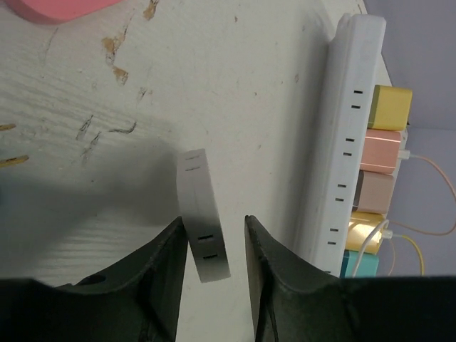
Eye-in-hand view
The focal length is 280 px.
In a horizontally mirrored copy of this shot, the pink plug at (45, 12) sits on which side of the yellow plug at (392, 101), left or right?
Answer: right
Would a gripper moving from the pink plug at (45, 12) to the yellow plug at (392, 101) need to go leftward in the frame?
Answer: no
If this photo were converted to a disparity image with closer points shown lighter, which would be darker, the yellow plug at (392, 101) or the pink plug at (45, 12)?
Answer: the yellow plug
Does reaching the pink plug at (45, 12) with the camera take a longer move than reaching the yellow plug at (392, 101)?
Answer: no
